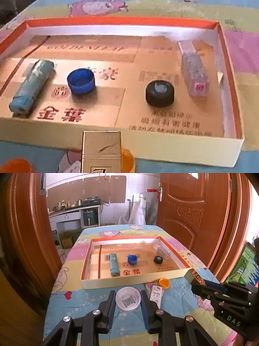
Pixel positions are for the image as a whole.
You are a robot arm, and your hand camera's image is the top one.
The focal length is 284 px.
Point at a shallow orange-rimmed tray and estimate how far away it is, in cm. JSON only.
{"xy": [177, 152], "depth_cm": 21.8}
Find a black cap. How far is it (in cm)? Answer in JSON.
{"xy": [160, 93], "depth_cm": 27.5}
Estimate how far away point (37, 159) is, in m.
0.247
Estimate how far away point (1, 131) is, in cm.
25.9
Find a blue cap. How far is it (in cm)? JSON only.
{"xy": [81, 82], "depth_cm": 30.5}
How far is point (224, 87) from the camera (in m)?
0.280
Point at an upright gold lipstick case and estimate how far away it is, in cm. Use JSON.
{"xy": [102, 158], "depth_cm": 12.3}
